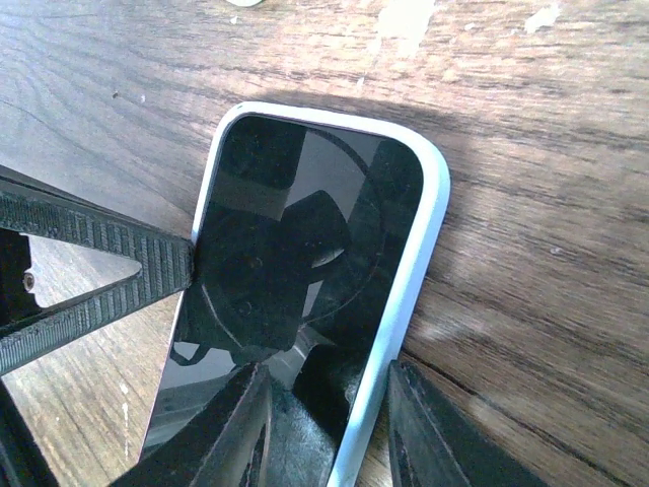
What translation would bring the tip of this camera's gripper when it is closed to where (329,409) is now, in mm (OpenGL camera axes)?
(0, -6, 0)

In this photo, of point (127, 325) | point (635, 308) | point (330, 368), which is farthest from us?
point (127, 325)

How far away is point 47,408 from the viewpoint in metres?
0.231

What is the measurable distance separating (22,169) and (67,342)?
0.203m

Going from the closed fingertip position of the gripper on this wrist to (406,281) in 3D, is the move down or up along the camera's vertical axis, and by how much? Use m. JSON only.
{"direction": "up", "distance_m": 0.026}

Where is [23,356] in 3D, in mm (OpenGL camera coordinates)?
(-82, -31, -108)

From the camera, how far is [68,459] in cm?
21.4

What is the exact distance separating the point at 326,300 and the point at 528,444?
0.053 metres

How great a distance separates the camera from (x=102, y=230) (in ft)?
0.364

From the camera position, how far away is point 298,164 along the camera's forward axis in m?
0.103

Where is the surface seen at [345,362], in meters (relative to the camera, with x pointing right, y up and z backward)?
(0.005, -0.028, -0.093)

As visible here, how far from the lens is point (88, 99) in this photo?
19.9 centimetres

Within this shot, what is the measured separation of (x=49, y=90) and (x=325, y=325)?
0.236 m

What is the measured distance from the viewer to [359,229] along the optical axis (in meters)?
0.092

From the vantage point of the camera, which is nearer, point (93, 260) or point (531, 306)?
point (531, 306)

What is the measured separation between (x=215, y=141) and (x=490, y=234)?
0.085 metres

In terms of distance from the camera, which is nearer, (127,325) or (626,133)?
(626,133)

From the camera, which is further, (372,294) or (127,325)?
(127,325)

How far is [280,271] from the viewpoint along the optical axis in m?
0.106

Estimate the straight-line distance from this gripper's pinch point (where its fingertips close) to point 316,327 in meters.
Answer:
0.014

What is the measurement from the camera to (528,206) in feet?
0.266

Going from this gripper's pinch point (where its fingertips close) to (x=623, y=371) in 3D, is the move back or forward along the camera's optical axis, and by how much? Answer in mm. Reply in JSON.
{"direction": "back", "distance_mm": 23}

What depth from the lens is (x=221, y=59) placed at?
138 mm

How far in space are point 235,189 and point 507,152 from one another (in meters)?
0.074

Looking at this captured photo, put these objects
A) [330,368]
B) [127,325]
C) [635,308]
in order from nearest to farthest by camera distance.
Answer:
[635,308] < [330,368] < [127,325]

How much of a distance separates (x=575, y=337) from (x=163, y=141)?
153 millimetres

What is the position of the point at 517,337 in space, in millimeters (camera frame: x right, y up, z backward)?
(41, -20, -82)
